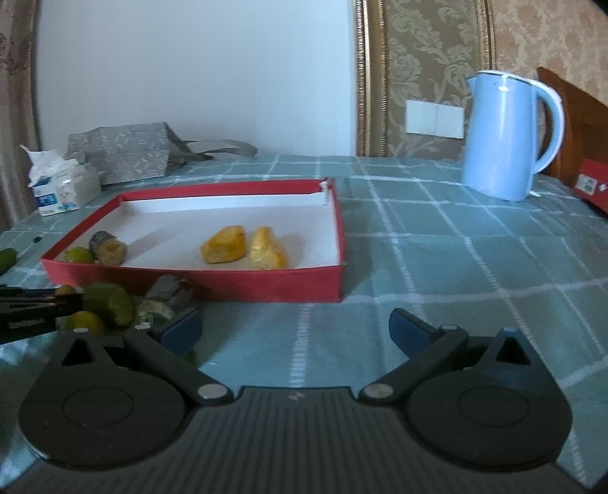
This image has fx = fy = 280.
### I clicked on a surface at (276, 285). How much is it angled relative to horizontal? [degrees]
About 85 deg.

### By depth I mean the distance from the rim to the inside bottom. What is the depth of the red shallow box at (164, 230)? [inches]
About 1.2 inches.

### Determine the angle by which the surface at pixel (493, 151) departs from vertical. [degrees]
About 10 deg.

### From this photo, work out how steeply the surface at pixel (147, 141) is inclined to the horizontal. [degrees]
About 88 deg.

